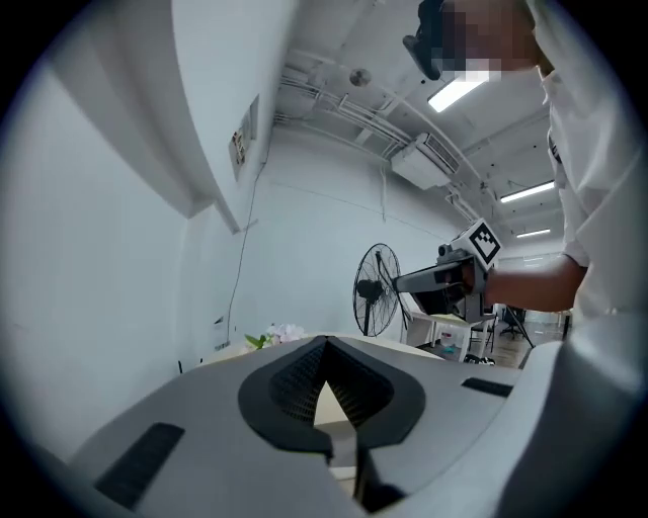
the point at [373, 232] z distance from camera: 206 cm
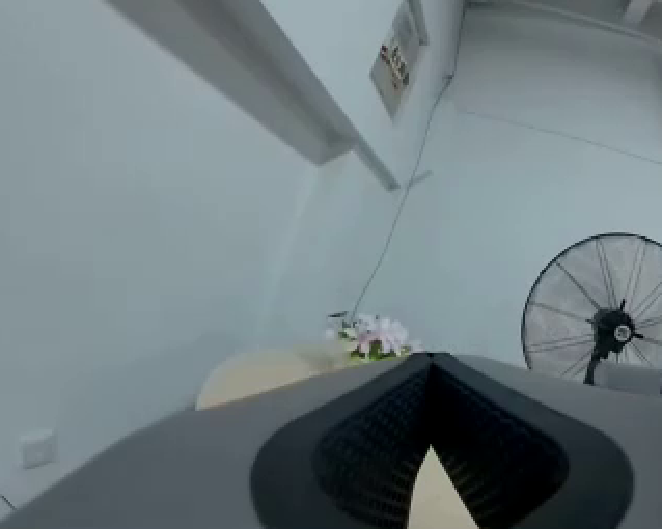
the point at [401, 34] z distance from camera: 117 cm
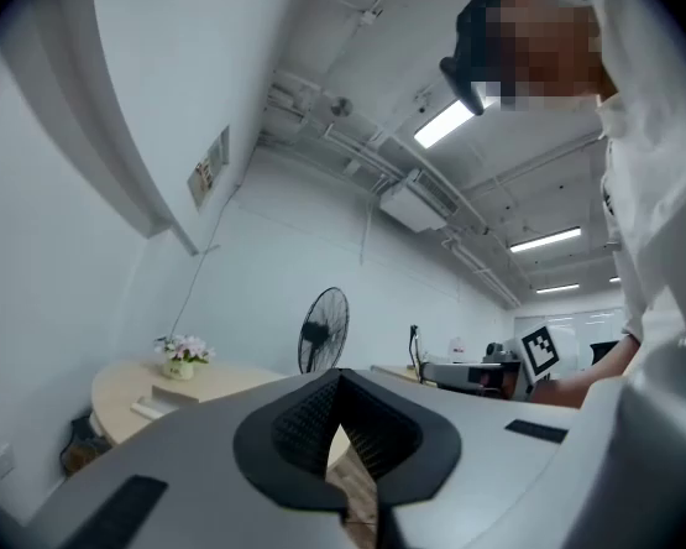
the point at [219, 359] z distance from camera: 150 cm
